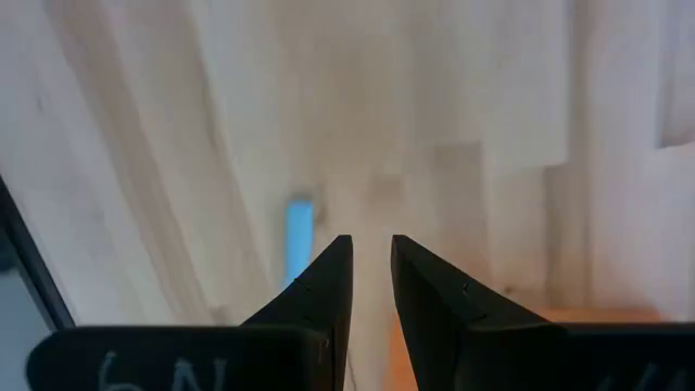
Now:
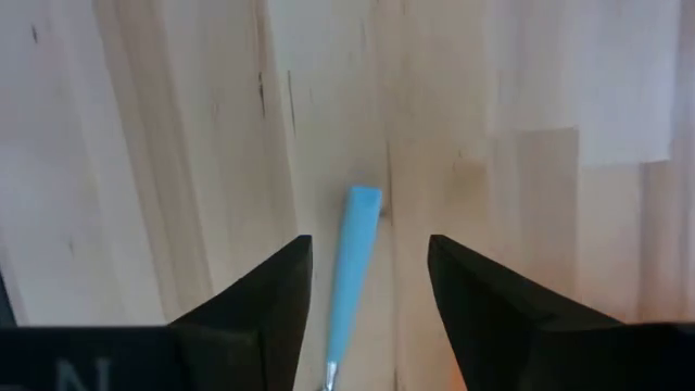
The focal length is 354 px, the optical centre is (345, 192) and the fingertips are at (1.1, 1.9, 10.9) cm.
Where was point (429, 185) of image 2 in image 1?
[355, 195]
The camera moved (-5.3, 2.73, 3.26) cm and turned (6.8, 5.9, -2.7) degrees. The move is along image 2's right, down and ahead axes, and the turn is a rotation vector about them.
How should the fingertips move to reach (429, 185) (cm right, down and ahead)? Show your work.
Same point in image 1: (355, 195)
Lens distortion: small
Without the rotation = (355, 195) rotated by (-6.8, -5.9, 2.7) degrees = (317, 237)
Parallax in x = 317 - 429 = -112 px
Pixels from centre = 317 - 345 = -28 px
Depth = (focal length · move right - pixels from centre · move ahead) / parallax = (354 · (-5.3) - (-28) · 3.26) / (-112) = (-1876.2 - (-91.28)) / (-112) = -1784.92 / (-112) = 15.9 cm
Right of the camera = (x - centre x) · depth / focal length = (429 - 345) · 15.9 / 354 = 3.8 cm
Down from the camera = (y - centre y) · depth / focal length = (185 - 192) · 15.9 / 354 = -0.3 cm
From the fingertips = (right, down, depth) - fingertips = (3.8, -0.3, 15.9) - (1.1, 1.9, 10.9) = (2.7, -2.2, 5.0) cm
Between the fingers? no
